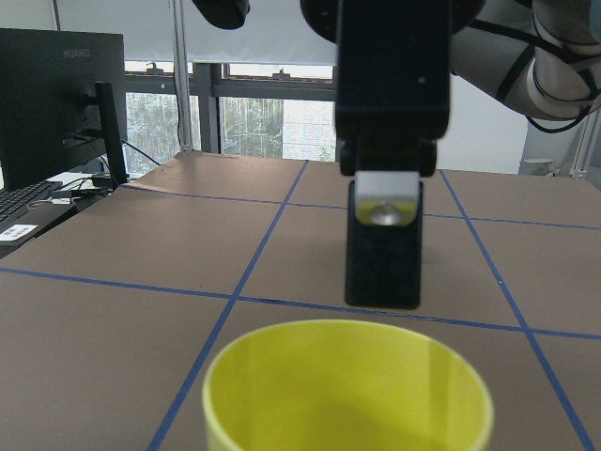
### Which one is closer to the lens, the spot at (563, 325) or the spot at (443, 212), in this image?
The spot at (563, 325) is closer to the camera.

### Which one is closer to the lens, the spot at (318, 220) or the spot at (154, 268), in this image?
The spot at (154, 268) is closer to the camera.

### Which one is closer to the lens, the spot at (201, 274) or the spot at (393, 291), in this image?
The spot at (393, 291) is closer to the camera.

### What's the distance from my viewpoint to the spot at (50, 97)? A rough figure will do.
Roughly 959 mm.

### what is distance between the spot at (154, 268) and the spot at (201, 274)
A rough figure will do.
About 79 mm, straight-line.

